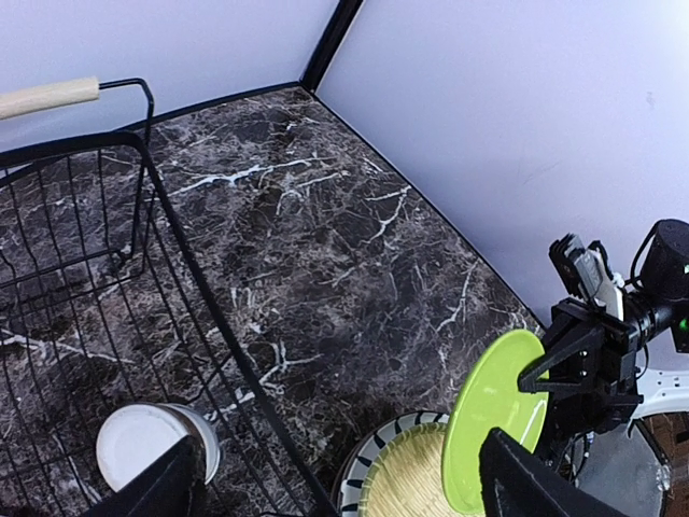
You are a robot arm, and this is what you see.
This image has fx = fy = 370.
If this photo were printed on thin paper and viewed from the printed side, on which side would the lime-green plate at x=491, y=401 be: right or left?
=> Right.
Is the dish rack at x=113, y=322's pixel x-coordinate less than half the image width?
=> Yes.
